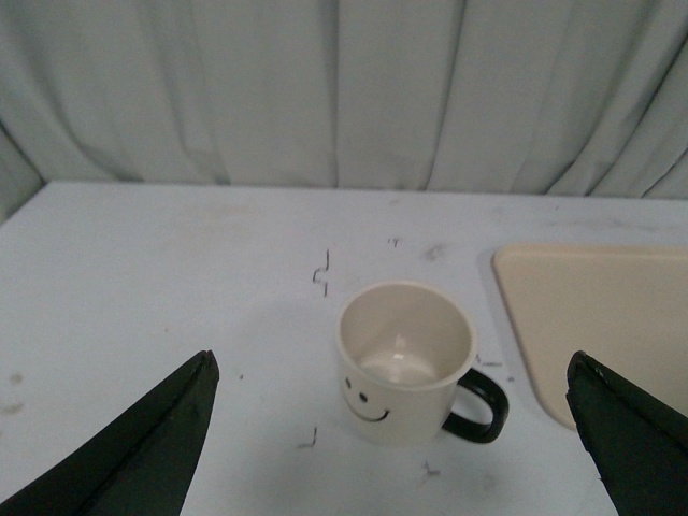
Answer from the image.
Looking at this photo, is the surface at [550, 195] farther from the camera than the surface at [287, 276]? Reply YES or NO.
YES

Find which of the surface at [435, 355] and the surface at [527, 262] lies farther from the camera.
surface at [527, 262]

Calculate the distance from the surface at [502, 52] to the surface at [287, 276]. (in centimeters) Just the number.
32

how far away is the surface at [502, 52] from the camera in this shot
(in centimeters) Just the number.
43

Would you say the surface at [165, 269] lies more than 60 cm from where the camera is? Reply YES or NO.
NO

I'd like the distance from the camera to the surface at [289, 196]. (in centimeters) Just the number.
57

If you stretched a string from the surface at [289, 196] straight to the surface at [550, 195], how long would it be (centimeters)? Just the number.
35

